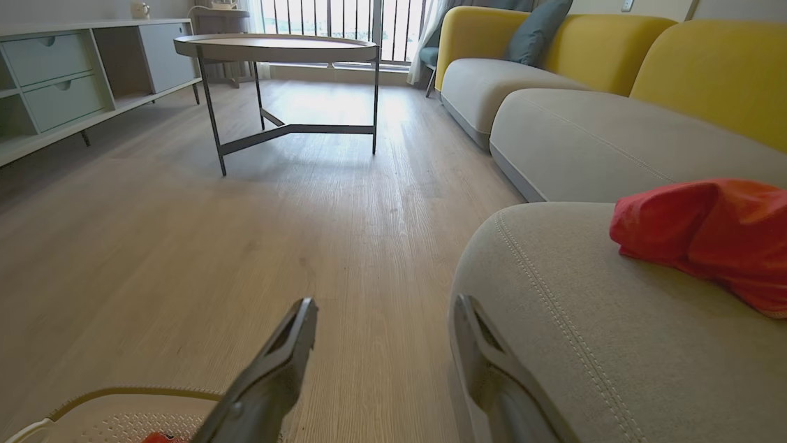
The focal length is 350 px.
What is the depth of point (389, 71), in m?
3.473
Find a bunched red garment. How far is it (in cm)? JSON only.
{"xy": [739, 244], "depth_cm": 27.7}
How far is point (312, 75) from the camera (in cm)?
338.8
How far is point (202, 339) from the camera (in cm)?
71.4
